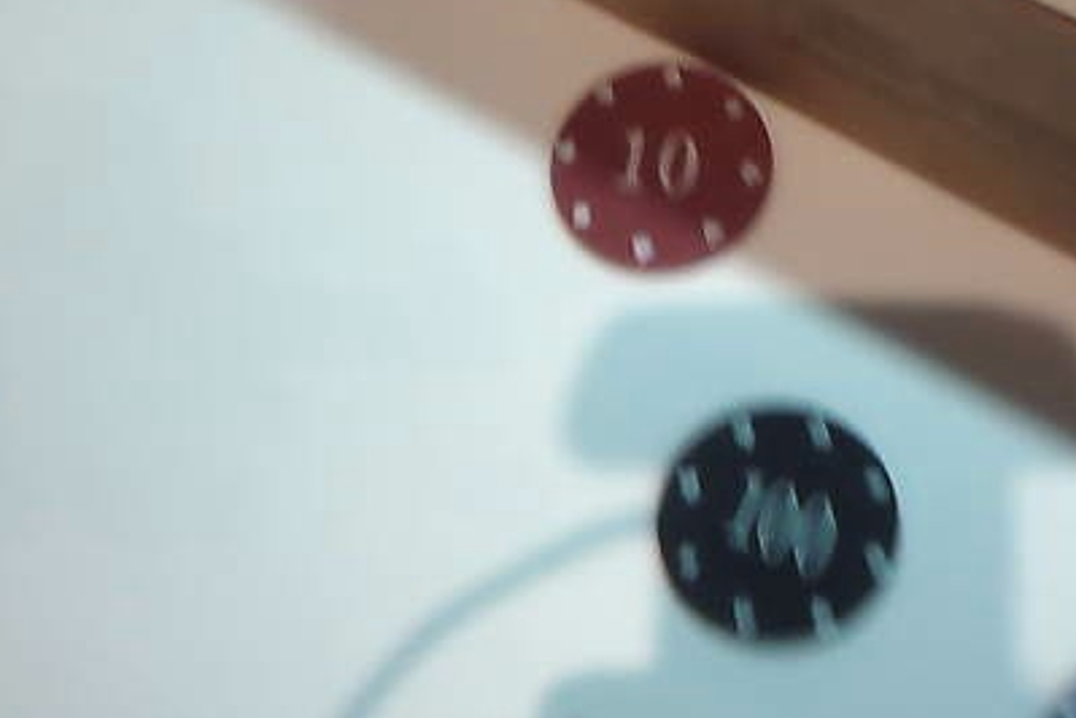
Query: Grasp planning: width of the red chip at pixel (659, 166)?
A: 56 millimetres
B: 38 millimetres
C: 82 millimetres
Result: B
